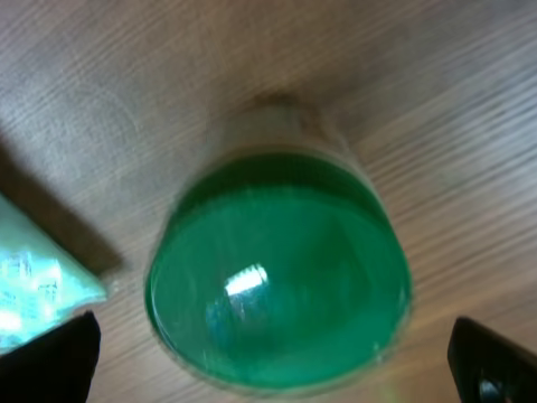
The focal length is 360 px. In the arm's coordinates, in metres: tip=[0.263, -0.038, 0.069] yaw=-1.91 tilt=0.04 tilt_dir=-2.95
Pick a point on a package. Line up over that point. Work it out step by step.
Package: pixel (5, 284)
Where the gripper would land: (273, 333)
Offset right in the picture ≈ -0.117 m
Offset up in the picture ≈ -0.030 m, ignoring height (the point only appears above the landing spot because of the viewpoint)
Picture right, in the arm's axes = (cos(yaw), sin(yaw)) = (cos(-1.91), sin(-1.91)) = (-0.333, -0.943)
Picture up, in the arm's axes = (-sin(yaw), cos(yaw)) = (0.943, -0.333)
Move = offset right * picture right + offset up * picture up = -0.117 * (-0.333, -0.943) + (-0.030) * (0.943, -0.333) = (0.011, 0.120) m
New position = tip + move = (0.263, -0.038) + (0.011, 0.120) = (0.274, 0.082) m
Length of the move = sqrt(0.011^2 + 0.120^2) = 0.121 m
Lined up before the move (within 0.02 m)? 0.121 >= 0.02, so no
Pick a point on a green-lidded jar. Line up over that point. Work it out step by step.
Green-lidded jar: pixel (279, 283)
Where the gripper would land: (273, 333)
Offset right in the picture ≈ 0.001 m
Offset up in the picture ≈ 0.018 m
Picture right, in the arm's axes = (cos(yaw), sin(yaw)) = (cos(-1.91), sin(-1.91)) = (-0.333, -0.943)
Picture up, in the arm's axes = (-sin(yaw), cos(yaw)) = (0.943, -0.333)
Move = offset right * picture right + offset up * picture up = 0.001 * (-0.333, -0.943) + 0.018 * (0.943, -0.333) = (0.017, -0.007) m
New position = tip + move = (0.263, -0.038) + (0.017, -0.007) = (0.280, -0.045) m
Length of the move = sqrt(0.017^2 + (-0.007)^2) = 0.018 m
Lined up before the move (within 0.02 m)? 0.018 < 0.02, so yes
